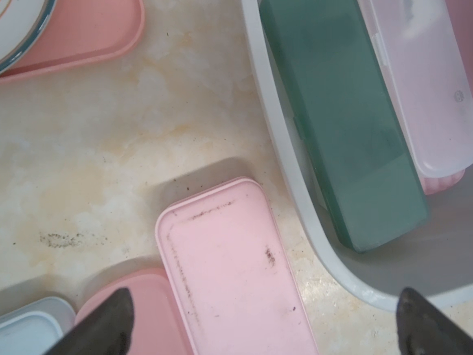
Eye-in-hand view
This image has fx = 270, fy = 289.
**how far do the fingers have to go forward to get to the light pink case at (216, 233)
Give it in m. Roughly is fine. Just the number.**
0.09

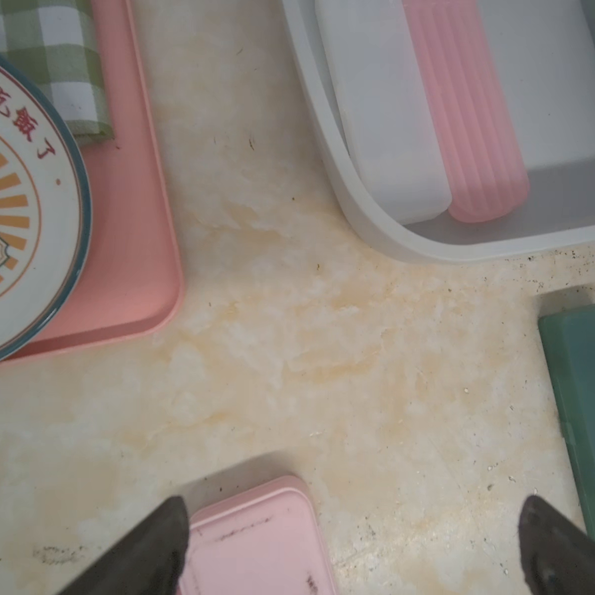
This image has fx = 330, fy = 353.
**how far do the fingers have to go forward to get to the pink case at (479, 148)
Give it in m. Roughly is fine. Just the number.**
0.25

